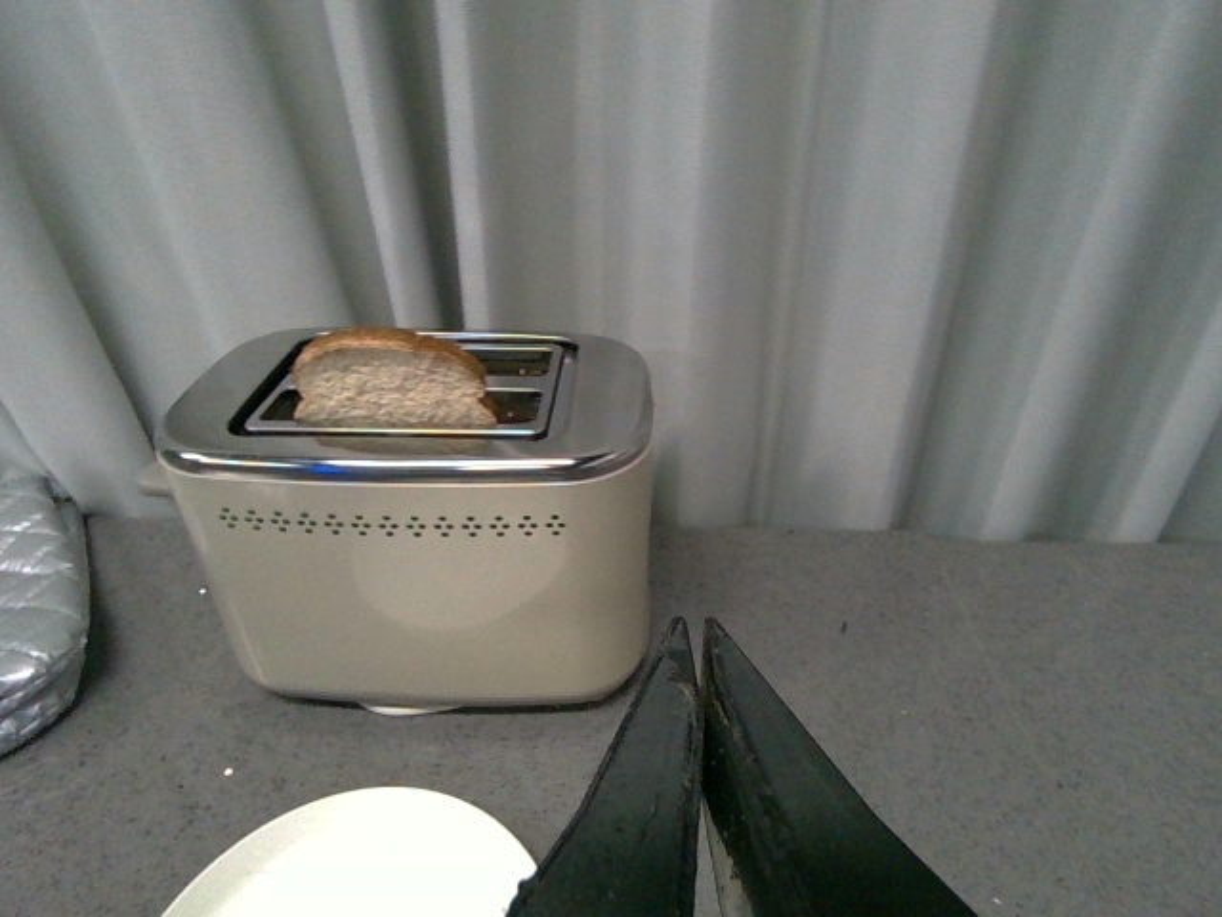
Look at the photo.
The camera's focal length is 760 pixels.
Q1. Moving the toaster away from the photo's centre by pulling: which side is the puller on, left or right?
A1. left

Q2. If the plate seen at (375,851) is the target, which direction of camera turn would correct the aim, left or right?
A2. left

